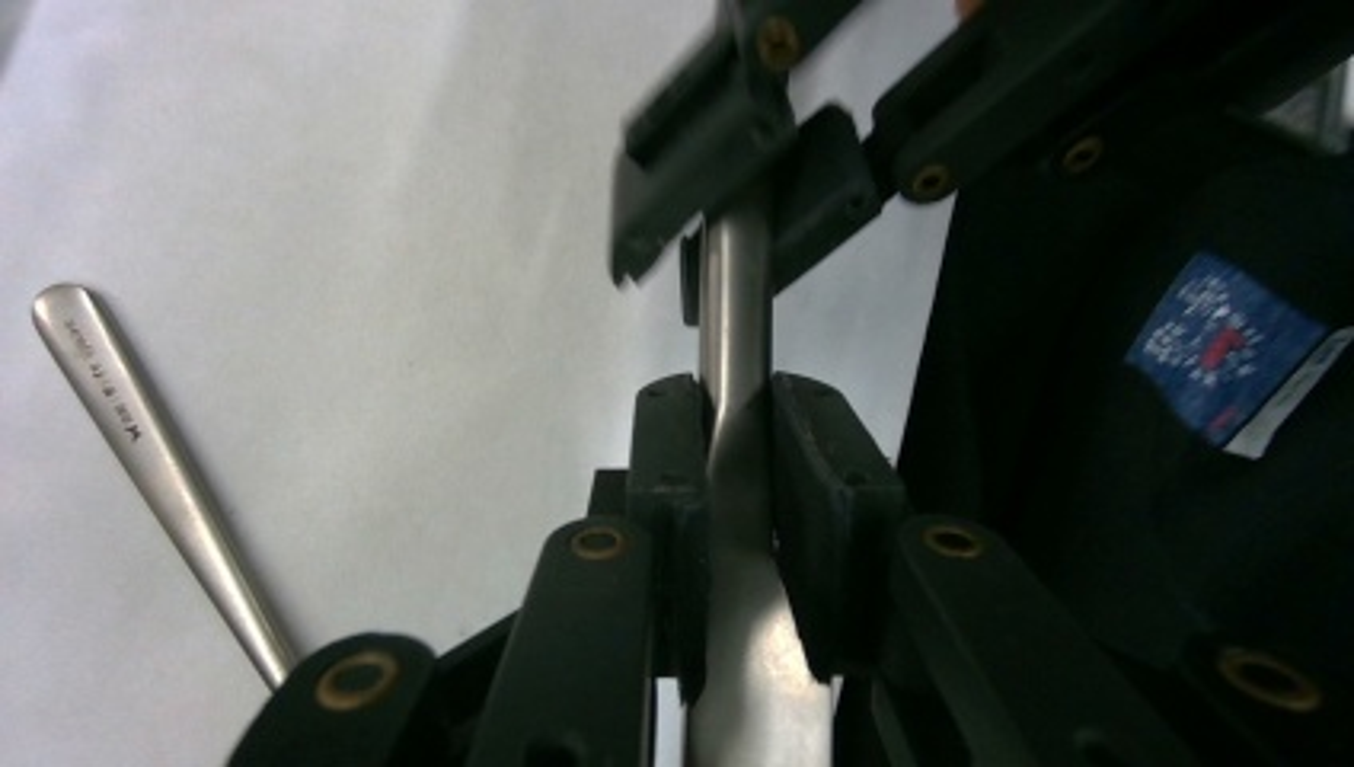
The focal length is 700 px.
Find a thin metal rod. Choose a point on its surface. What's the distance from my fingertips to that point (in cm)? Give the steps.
Where the fingertips would meet: at (736, 430), depth ~ 11.4 cm
Thin metal rod: at (71, 324), depth ~ 14.9 cm
Ahead = object depth - fingertip depth = 14.9 - 11.4 = 3.5 cm
Right of the fingertips ~ -14.1 cm
Down from the fingertips ~ -2.0 cm
Straight-line distance = sqrt(ahead**2 + right**2 + down**2) = sqrt(3.5**2 + (-14.1)**2 + (-2.0)**2) = 14.7 cm
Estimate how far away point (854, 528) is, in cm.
7.0
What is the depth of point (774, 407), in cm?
9.1
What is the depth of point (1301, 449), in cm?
19.2
